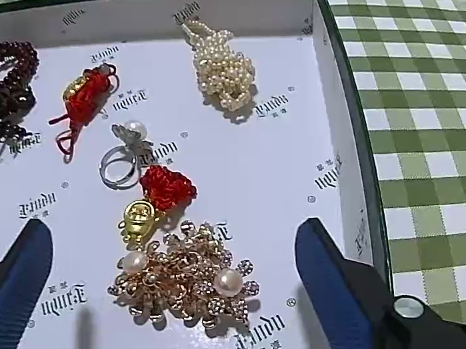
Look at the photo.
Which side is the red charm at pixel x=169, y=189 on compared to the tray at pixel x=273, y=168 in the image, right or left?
Left.
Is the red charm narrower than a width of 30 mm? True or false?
True.
